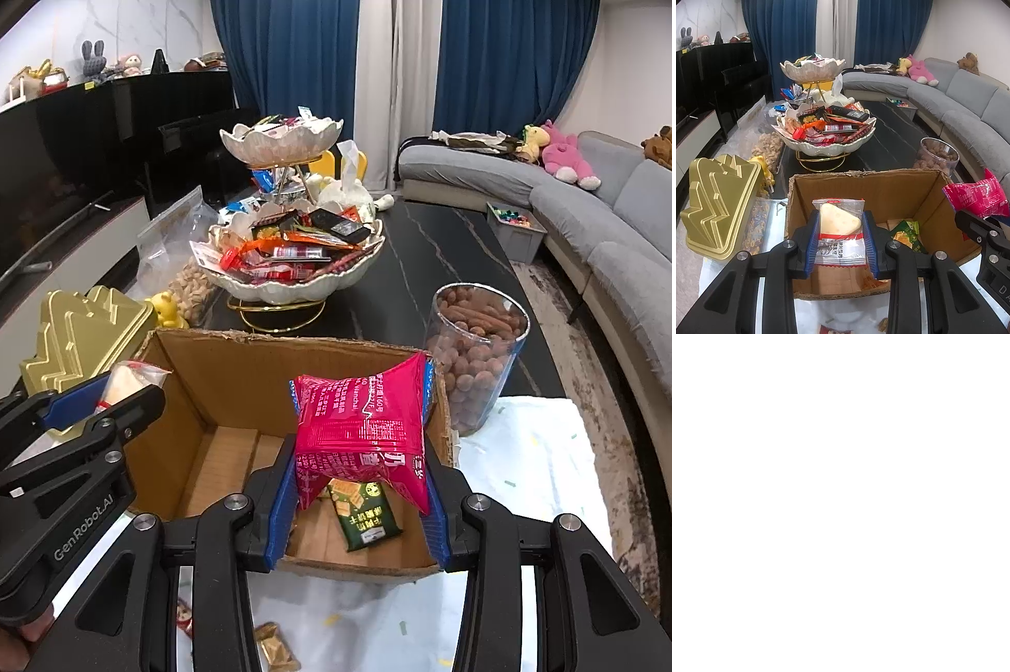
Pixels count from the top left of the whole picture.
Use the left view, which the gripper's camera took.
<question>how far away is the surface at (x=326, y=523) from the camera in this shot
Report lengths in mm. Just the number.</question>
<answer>257</answer>
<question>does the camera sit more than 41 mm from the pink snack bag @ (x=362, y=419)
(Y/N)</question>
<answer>Y</answer>
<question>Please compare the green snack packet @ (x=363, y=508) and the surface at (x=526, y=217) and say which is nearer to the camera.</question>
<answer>green snack packet @ (x=363, y=508)</answer>
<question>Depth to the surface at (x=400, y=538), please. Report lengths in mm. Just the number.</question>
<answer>243</answer>
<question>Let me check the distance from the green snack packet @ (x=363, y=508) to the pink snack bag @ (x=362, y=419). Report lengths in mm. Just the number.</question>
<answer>196</answer>
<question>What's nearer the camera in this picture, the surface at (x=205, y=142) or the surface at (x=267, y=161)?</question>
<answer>surface at (x=267, y=161)</answer>
